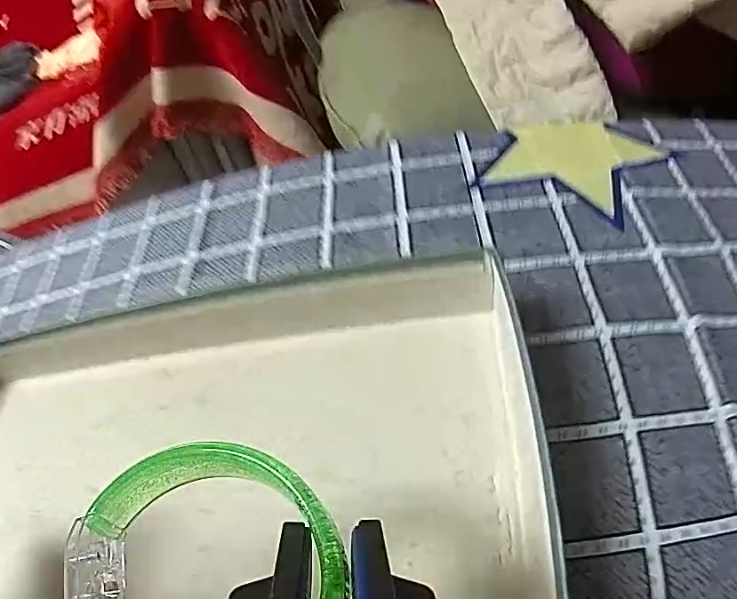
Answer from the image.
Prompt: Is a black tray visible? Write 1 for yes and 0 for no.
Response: 0

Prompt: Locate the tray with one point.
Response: (428,365)

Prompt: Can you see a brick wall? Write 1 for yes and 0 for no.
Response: 0

